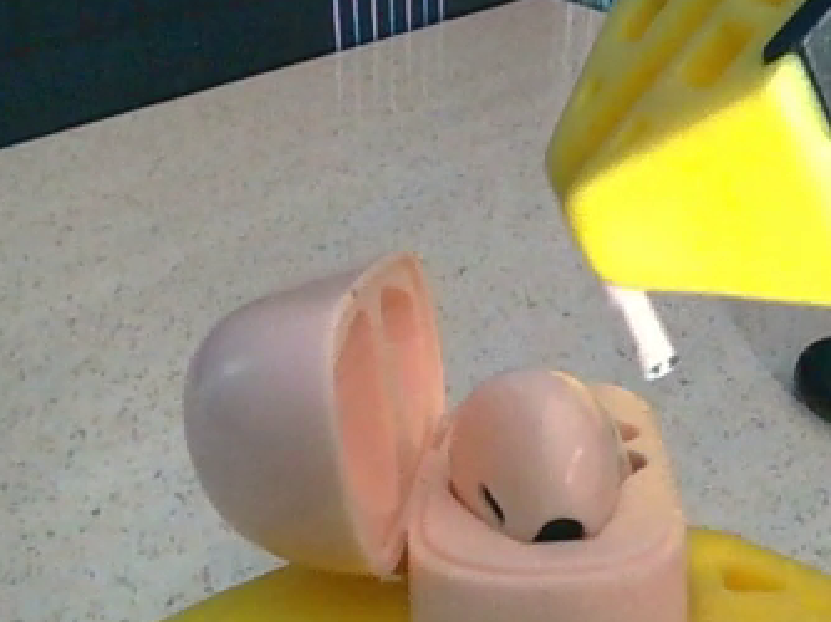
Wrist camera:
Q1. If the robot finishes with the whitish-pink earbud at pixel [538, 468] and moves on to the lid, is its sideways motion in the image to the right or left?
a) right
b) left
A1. b

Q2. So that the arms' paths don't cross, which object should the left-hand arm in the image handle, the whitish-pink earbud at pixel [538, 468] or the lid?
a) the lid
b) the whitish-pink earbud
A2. a

